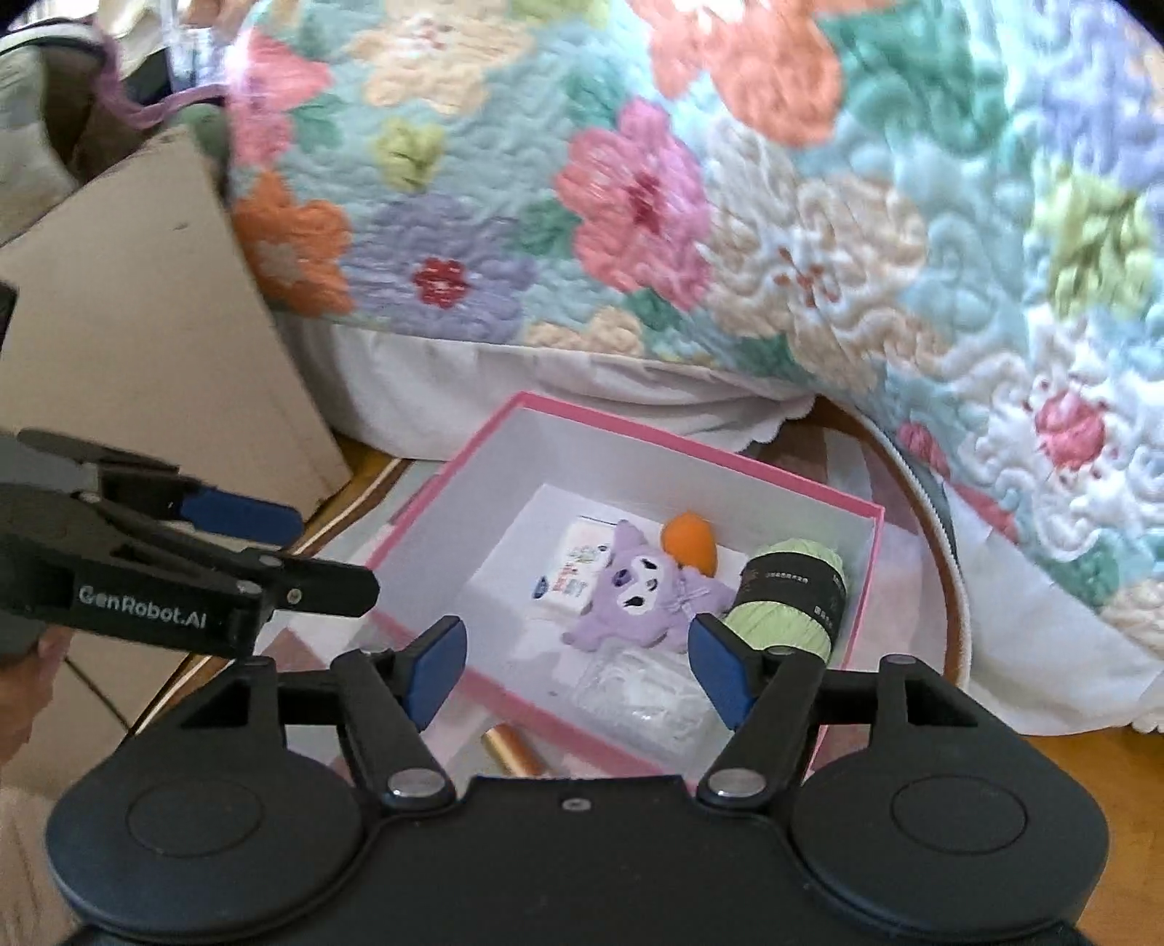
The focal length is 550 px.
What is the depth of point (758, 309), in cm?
29.3
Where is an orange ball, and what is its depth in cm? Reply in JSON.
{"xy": [689, 540], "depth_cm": 39.0}
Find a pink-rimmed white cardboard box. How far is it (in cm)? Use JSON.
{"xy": [474, 540], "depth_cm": 42.1}
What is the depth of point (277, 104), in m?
0.30
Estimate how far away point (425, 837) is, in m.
0.05
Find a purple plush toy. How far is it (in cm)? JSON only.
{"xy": [648, 599], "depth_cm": 36.3}
